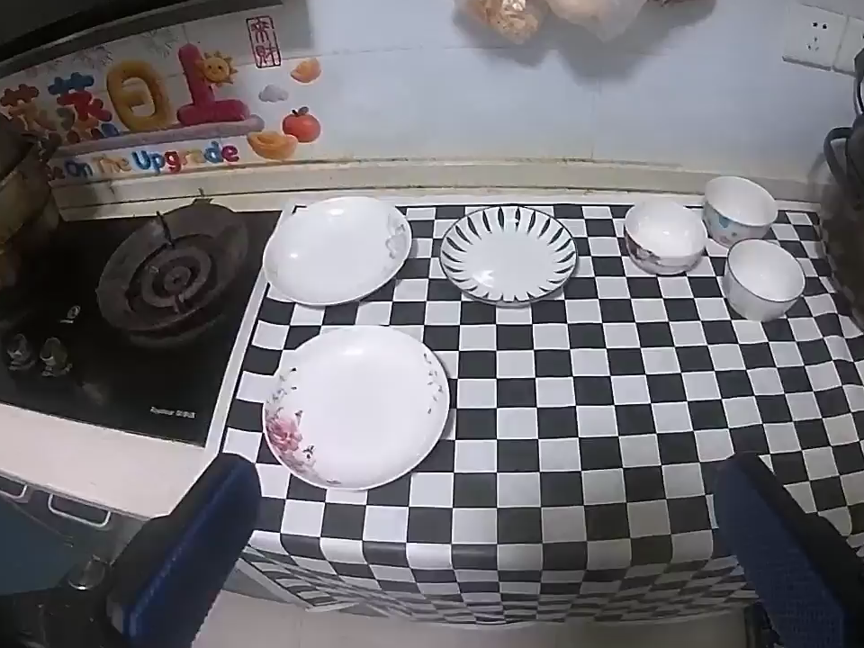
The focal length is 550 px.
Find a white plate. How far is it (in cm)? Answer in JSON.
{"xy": [336, 251], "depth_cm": 77.0}
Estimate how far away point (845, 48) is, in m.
0.62
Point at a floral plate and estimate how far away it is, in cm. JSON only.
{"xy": [356, 409], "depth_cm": 60.1}
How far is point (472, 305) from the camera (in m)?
0.70
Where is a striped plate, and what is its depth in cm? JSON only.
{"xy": [507, 256], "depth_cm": 75.7}
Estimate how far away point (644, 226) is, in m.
0.72
